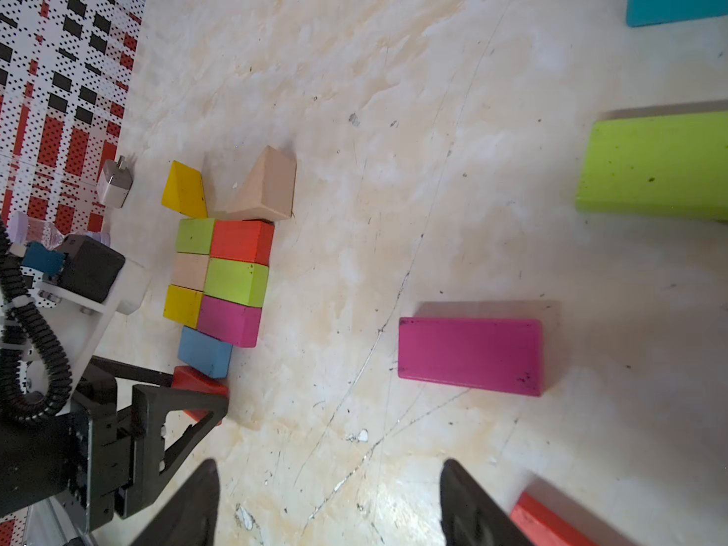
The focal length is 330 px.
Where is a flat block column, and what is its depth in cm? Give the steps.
Position in the image: (236, 283)
Endpoints: (232, 302), (240, 262)
Apparent size = sqrt((240 - 232)^2 + (302 - 262)^2) = 41 px
Actual size: about 3.0 cm
Distance = focal length * actual size / apparent size = 330 * 3.0 / 41 = 24.1 cm
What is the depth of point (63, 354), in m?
0.176
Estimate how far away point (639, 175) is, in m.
0.118
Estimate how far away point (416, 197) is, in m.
0.187
